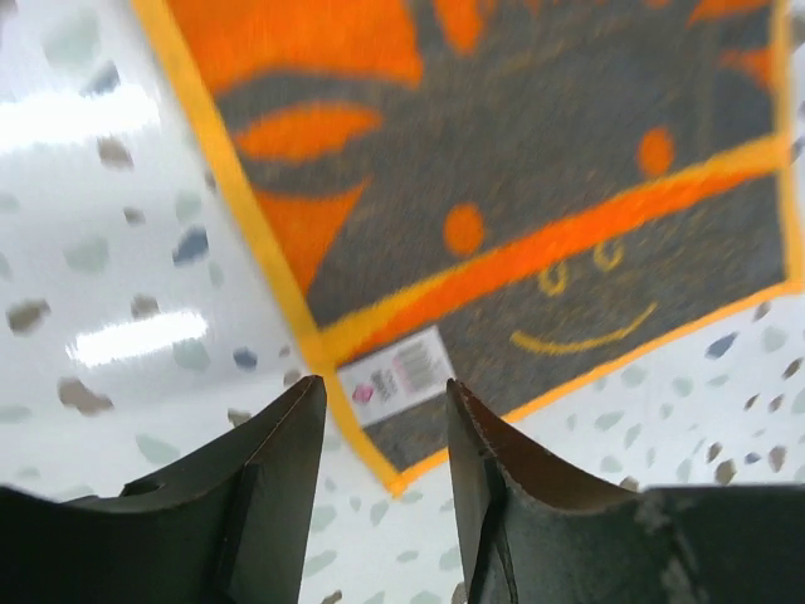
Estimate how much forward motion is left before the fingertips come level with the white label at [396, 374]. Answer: 0.042 meters.
